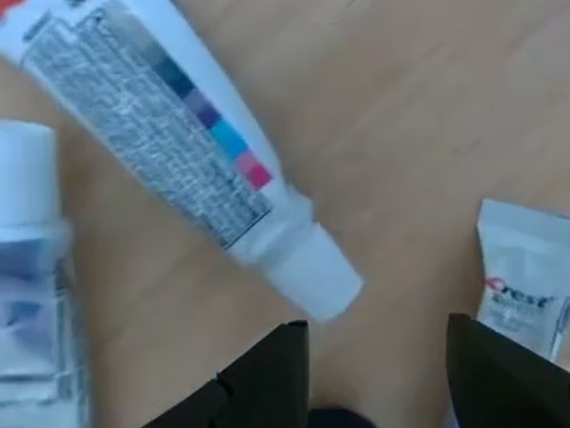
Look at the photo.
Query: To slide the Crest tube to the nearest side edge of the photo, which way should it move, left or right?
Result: Right
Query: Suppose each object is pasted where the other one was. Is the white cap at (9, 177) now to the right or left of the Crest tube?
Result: Right
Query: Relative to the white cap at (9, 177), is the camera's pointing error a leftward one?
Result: No
